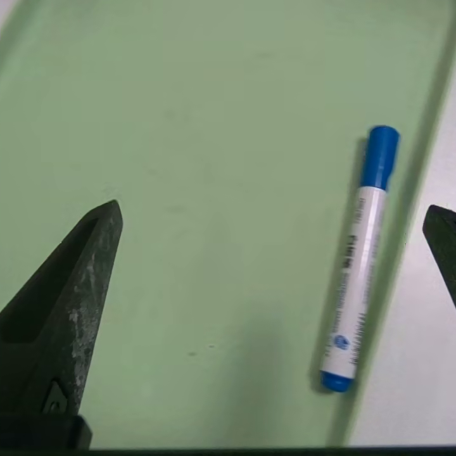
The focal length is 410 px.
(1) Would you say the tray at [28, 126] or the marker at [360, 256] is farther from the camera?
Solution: As for the tray at [28, 126] and the marker at [360, 256], the farther away is the tray.
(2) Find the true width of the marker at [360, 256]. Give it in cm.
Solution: Side to side, the width of the marker at [360, 256] is about 1.6cm.
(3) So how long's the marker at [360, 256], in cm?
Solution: Measured end to end, the marker at [360, 256] is approximately 14.4cm.
